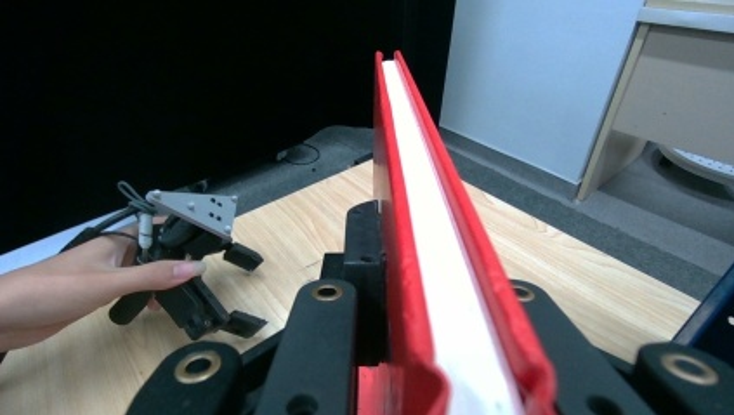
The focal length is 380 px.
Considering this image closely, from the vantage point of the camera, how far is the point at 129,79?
3.775 feet

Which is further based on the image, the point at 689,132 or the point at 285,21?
the point at 285,21

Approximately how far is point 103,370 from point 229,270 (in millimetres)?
152

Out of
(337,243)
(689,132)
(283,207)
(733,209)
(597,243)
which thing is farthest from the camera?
(733,209)

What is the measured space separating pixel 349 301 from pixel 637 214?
1.765m

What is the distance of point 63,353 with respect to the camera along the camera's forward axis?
0.364m

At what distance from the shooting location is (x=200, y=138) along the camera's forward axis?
1.417 metres

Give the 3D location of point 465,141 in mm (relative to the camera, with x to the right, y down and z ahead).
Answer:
(489, -326, 1862)

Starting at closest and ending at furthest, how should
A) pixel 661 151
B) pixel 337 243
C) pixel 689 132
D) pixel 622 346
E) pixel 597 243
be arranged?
pixel 622 346 < pixel 337 243 < pixel 689 132 < pixel 597 243 < pixel 661 151

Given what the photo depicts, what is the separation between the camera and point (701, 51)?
3.530ft

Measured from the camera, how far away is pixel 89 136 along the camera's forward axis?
115.2cm

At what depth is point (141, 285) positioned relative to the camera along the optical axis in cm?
29.9

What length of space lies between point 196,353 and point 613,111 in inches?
62.01

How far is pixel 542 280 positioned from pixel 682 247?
1283 millimetres

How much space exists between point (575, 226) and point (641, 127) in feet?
1.321

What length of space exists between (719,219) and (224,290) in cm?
181.9

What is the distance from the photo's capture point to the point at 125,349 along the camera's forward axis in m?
0.365

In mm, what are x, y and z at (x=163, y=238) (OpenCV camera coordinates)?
(-170, 26, 314)

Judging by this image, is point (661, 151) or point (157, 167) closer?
point (157, 167)

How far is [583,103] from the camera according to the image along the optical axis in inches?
53.77

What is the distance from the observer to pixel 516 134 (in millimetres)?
1636

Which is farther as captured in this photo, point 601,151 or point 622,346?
point 601,151

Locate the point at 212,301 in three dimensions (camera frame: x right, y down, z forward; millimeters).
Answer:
(-136, 83, 332)
